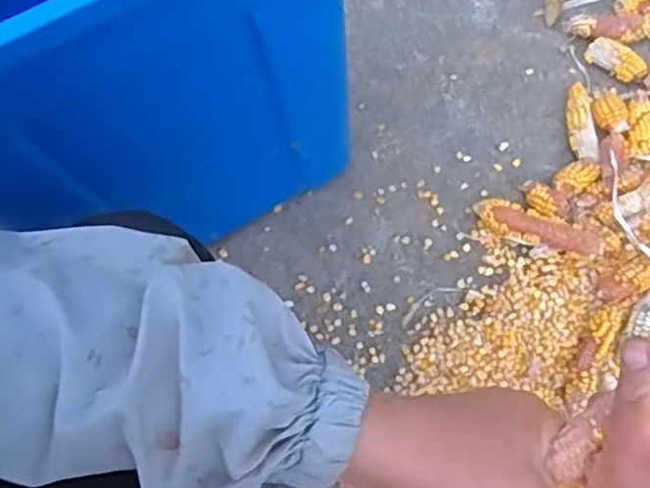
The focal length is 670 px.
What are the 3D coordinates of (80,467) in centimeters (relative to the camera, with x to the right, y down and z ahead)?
(-10.5, 9.7, 30.5)

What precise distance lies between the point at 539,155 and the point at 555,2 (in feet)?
0.745

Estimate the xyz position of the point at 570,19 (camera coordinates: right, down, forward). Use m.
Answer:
(0.319, -0.292, 0.829)

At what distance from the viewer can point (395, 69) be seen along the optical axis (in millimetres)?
840

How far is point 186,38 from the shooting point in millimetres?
427

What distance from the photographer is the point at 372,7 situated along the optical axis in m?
0.870

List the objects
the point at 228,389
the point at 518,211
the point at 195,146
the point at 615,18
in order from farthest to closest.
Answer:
the point at 615,18
the point at 518,211
the point at 195,146
the point at 228,389

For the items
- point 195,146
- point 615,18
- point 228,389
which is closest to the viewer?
point 228,389

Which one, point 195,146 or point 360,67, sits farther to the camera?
point 360,67

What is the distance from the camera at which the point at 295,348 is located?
0.978 feet

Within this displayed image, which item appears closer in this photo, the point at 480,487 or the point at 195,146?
the point at 480,487

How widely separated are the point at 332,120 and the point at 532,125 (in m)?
0.286

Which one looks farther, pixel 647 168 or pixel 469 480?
pixel 647 168

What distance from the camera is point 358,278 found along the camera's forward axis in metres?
0.760

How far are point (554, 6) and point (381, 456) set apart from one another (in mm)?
743

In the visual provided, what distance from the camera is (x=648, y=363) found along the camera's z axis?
29.6cm

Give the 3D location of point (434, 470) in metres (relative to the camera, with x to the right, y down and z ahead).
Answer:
(0.049, 0.100, 0.294)

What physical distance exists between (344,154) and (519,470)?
1.613 ft

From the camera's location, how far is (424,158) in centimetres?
80.2

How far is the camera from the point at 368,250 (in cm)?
76.8

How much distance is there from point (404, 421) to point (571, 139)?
576 mm

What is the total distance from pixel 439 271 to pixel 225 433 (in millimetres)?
506

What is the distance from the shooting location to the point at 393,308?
0.740m
